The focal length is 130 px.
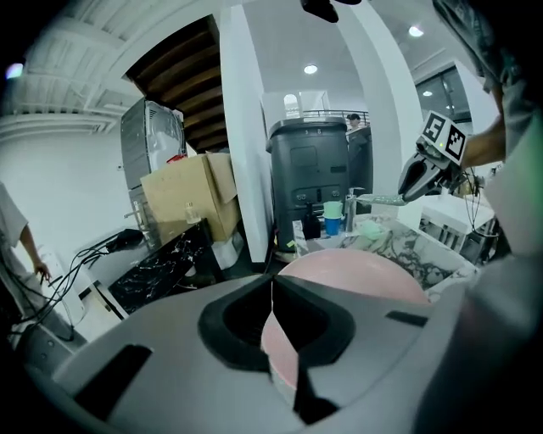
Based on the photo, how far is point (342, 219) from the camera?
492 mm

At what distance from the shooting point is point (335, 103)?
3.562m

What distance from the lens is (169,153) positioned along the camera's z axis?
977mm

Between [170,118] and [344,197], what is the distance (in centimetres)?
180.4

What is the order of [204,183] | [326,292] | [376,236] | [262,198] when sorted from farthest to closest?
[262,198]
[204,183]
[376,236]
[326,292]

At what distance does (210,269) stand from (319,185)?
2.768ft

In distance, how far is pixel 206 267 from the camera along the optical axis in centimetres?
106.1

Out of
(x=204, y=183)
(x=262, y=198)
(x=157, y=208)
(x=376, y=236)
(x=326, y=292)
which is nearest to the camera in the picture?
(x=326, y=292)

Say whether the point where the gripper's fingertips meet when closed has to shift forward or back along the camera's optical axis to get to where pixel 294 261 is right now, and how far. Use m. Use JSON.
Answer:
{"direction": "forward", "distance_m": 0.132}

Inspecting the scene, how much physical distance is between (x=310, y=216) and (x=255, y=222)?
44.7 cm

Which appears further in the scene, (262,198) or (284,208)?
(262,198)

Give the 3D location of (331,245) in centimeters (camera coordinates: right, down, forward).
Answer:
(22.8, 11.8, 45.3)

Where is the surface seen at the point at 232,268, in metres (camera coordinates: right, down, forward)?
(-0.341, 0.470, 1.038)

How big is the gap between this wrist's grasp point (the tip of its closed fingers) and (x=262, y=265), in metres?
0.901

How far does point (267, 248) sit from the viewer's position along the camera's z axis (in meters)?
1.058

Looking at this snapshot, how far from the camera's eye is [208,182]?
0.556 meters

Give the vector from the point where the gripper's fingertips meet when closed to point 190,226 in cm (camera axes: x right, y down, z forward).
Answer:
(-35.7, 0.0, 38.9)

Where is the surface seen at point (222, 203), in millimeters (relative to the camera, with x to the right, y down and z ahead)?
(-264, -62, 669)

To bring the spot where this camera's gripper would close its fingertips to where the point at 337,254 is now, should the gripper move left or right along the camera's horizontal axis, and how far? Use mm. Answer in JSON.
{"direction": "right", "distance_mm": 131}

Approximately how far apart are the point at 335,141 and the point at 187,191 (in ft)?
2.955

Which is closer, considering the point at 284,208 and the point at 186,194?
the point at 186,194

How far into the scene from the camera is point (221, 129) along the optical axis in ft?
6.105

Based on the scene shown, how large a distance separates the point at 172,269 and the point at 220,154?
577 mm

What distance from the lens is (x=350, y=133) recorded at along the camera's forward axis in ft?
2.976

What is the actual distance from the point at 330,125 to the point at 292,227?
717mm

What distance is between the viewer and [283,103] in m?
1.449

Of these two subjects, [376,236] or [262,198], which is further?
[262,198]
